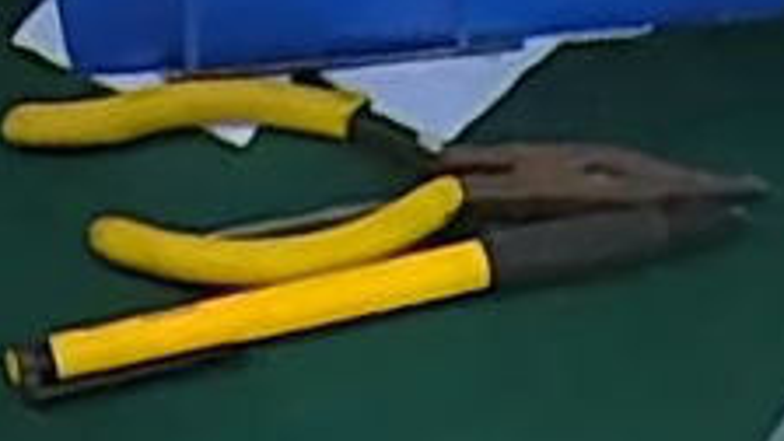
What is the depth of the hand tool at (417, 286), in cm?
37.9
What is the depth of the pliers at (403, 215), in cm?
39.5
